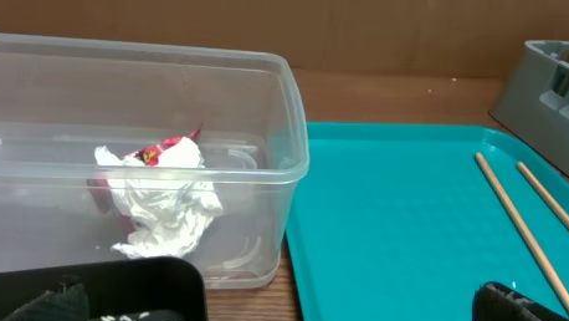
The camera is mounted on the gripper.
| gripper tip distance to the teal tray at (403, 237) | 10.6 in |
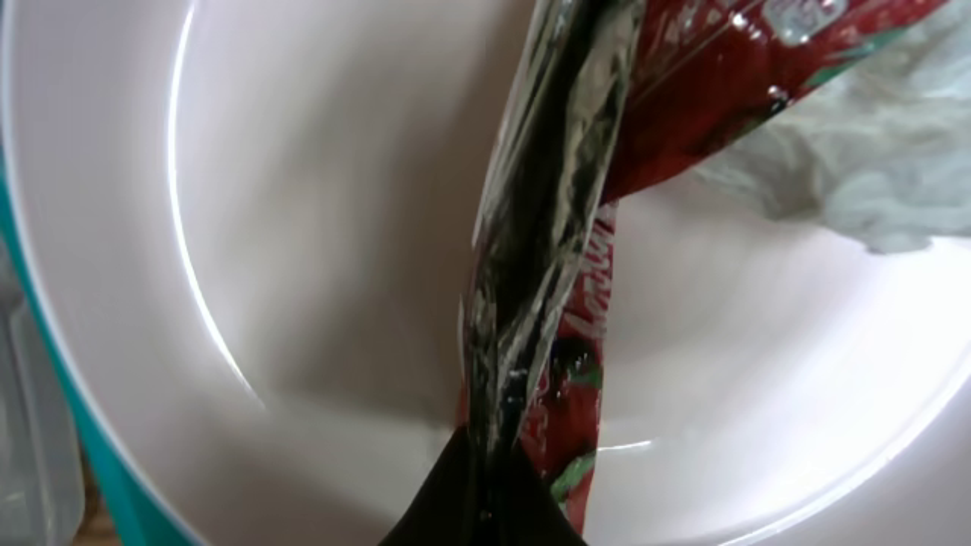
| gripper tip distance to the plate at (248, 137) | 2.8 in |
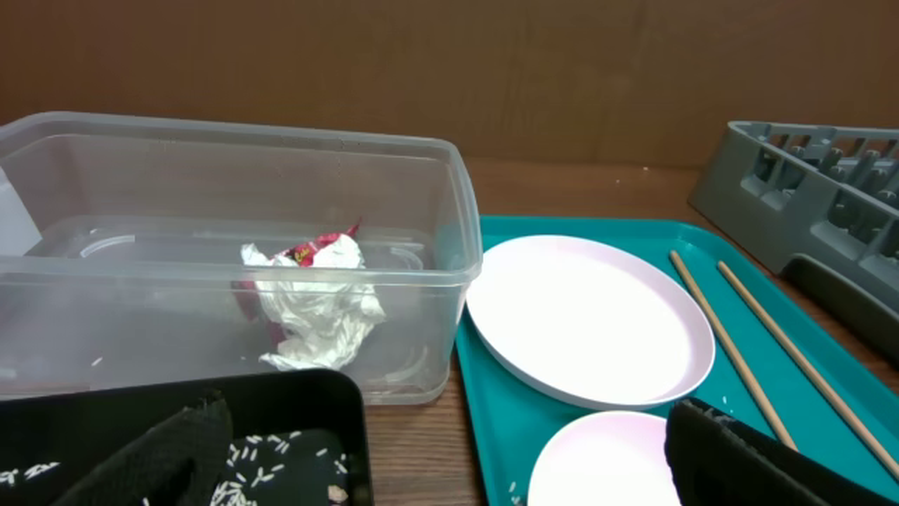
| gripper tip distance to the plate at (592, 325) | 11.1 in |
